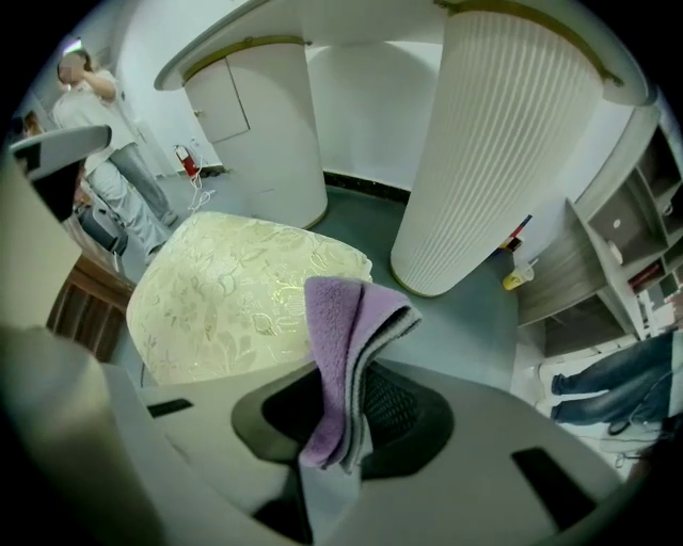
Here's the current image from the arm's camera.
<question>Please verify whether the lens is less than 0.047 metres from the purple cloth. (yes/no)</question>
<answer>no</answer>
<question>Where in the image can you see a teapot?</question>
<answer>no teapot in view</answer>
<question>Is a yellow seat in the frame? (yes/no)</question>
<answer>yes</answer>
